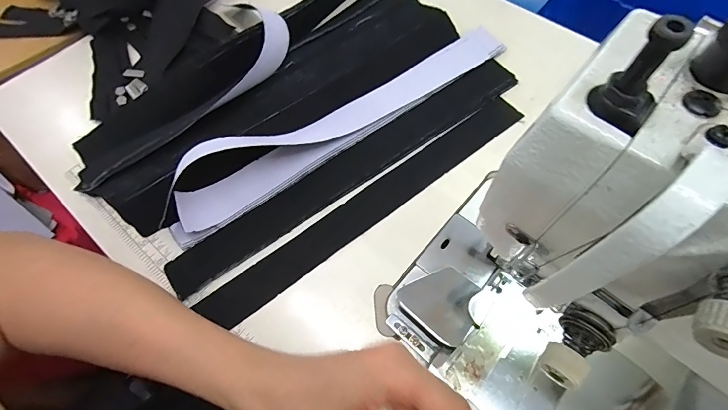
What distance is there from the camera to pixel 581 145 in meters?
0.122

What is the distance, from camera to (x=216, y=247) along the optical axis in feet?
1.074

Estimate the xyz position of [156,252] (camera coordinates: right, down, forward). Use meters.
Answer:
(-0.185, 0.043, 0.332)

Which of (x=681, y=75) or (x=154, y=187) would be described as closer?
(x=681, y=75)

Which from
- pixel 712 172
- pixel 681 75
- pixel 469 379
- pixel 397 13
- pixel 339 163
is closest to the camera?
pixel 712 172

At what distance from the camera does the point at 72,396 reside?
57.6cm

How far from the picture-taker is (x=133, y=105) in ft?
1.299

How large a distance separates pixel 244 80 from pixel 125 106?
0.150 meters

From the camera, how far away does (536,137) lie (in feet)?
0.428

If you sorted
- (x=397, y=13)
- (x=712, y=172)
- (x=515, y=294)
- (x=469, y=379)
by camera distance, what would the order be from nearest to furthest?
(x=712, y=172)
(x=469, y=379)
(x=515, y=294)
(x=397, y=13)

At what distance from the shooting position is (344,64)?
1.282 feet

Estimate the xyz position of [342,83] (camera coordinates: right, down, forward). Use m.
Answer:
(-0.022, -0.126, 0.386)

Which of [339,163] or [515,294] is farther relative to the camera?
[339,163]

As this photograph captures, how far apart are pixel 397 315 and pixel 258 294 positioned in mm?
117

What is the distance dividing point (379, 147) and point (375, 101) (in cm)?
6.1

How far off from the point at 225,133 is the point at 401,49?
21.4 cm

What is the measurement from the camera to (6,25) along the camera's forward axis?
1.569 feet

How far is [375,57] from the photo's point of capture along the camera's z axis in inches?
15.93

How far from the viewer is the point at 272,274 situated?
0.320m

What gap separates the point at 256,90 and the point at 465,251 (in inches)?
10.17

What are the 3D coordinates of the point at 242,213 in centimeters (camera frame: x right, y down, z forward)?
(-11.1, 0.7, 33.9)

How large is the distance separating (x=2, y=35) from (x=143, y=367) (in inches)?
20.41

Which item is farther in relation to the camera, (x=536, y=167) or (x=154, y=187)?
(x=154, y=187)
